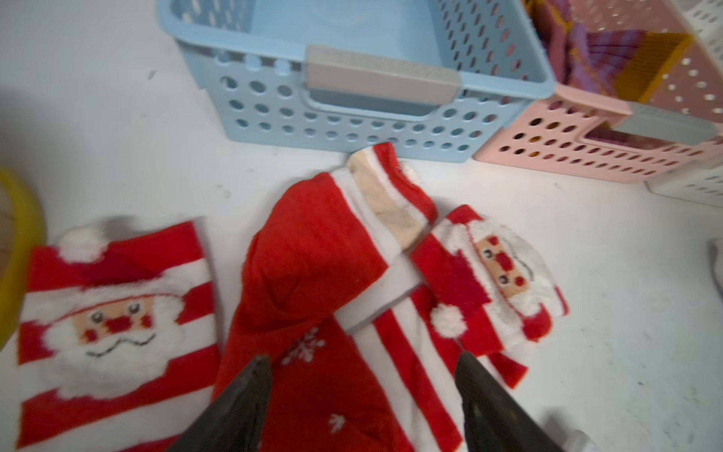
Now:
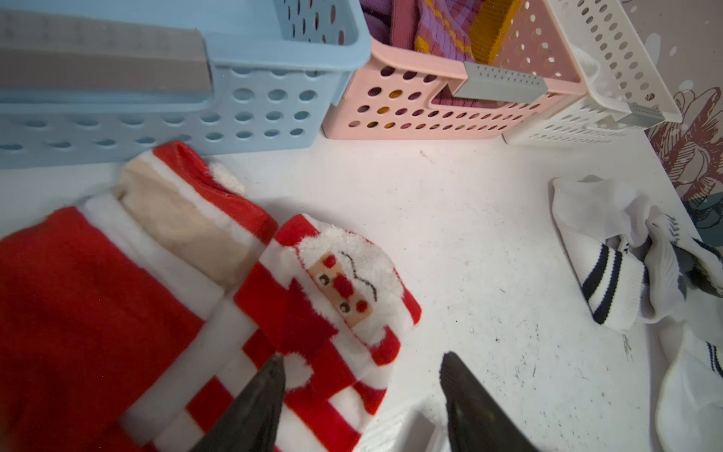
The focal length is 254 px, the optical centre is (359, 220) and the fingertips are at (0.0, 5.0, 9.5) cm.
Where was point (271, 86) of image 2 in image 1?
[471, 109]
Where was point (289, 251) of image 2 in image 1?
[460, 227]
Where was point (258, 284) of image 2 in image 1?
[430, 248]
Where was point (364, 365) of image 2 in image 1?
[513, 336]
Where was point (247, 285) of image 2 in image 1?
[421, 247]
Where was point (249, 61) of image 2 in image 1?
[481, 88]
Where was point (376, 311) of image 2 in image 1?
[533, 289]
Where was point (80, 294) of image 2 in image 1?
[328, 225]
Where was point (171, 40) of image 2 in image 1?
[442, 71]
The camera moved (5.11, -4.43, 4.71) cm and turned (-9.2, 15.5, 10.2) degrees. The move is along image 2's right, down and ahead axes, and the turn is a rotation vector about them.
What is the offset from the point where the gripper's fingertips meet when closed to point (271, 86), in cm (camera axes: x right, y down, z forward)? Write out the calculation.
Match in image 1: (471, 109)
Lens distortion: small
With the camera's turn undone = (471, 109) rotated by (9.2, -15.5, -10.2) degrees = (378, 53)
Disparity in x = 378 − 271 = 107 px
Pixels from centre = 378 − 359 = 19 px
Depth = (focal length × move right − pixels from centre × move ahead) ÷ disparity = (254 × 5.11 − 19 × 4.71) ÷ 107 = (1297.94 − 89.49) ÷ 107 = 1208.45 ÷ 107 = 11.3 cm
Right of the camera ≈ -3.9 cm
Down from the camera ≈ -5.6 cm
Offset = (right, down, depth) − fingertips = (-3.9, -5.6, 11.3) − (0.0, 5.0, 9.5) = (-3.9, -10.6, 1.8) cm
Between the fingers? no
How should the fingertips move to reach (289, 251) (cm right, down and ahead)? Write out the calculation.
Match in image 1: (460, 227)
Lens distortion: small
With the camera's turn undone = (460, 227) rotated by (9.2, -15.5, -10.2) degrees = (384, 176)
Disparity in x = 384 − 289 = 95 px
Pixels from centre = 384 − 359 = 25 px
Depth = (focal length × move right − pixels from centre × move ahead) ÷ disparity = (254 × 5.11 − 25 × 4.71) ÷ 95 = (1297.94 − 117.75) ÷ 95 = 1180.19 ÷ 95 = 12.4 cm
Right of the camera = (x − centre x) × depth ÷ focal length = (289 − 359) × 12.4 ÷ 254 = -3.4 cm
Down from the camera = (y − centre y) × depth ÷ focal length = (251 − 220) × 12.4 ÷ 254 = 1.5 cm
Offset = (right, down, depth) − fingertips = (-3.4, 1.5, 12.4) − (0.0, 5.0, 9.5) = (-3.4, -3.5, 2.9) cm
Between the fingers? no
